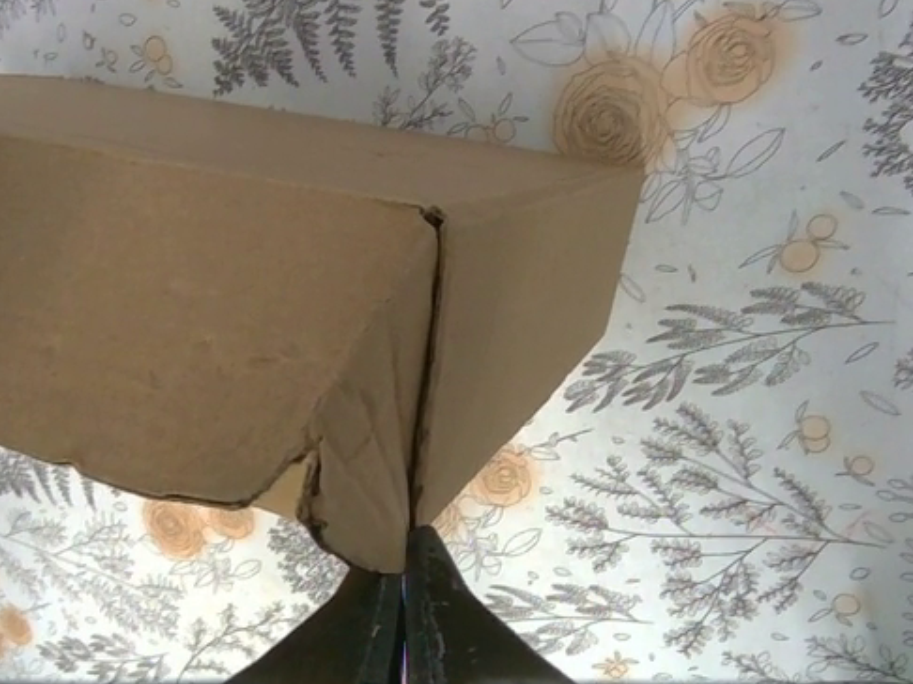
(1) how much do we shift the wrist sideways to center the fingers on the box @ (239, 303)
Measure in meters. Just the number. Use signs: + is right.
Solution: -0.023
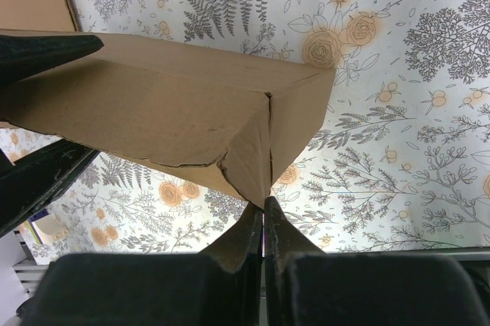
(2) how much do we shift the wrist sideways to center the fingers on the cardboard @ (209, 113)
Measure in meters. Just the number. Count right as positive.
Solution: -0.024
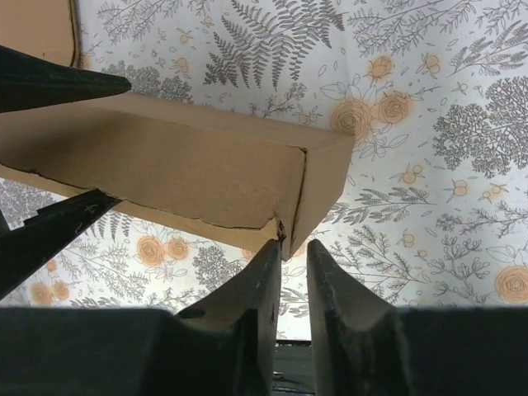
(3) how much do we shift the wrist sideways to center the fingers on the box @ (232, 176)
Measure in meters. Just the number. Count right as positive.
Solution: -0.029
